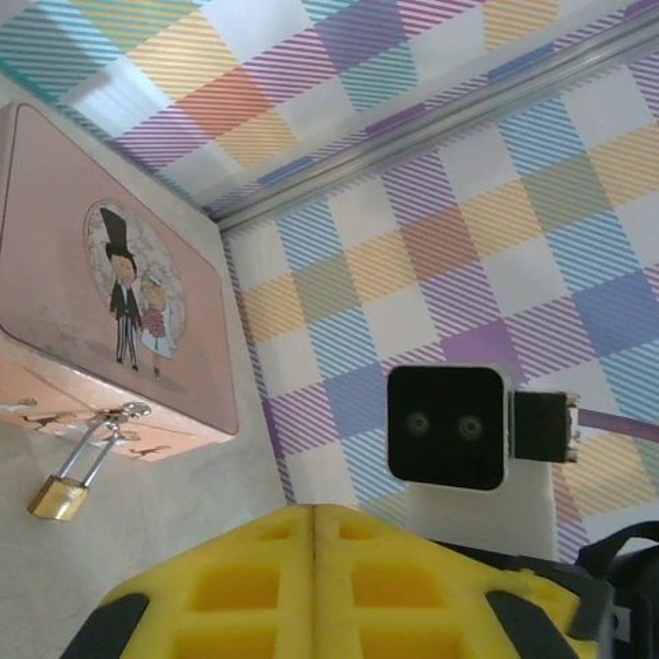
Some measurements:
1. If the padlock near column 62, row 493 were pushed farther away from the gripper in the camera view, which side of the gripper would it end up on, right or left?
left
2. Measured horizontally, which side edge of the photo is a shorter distance from the pink tin near column 50, row 305: right or left?
left
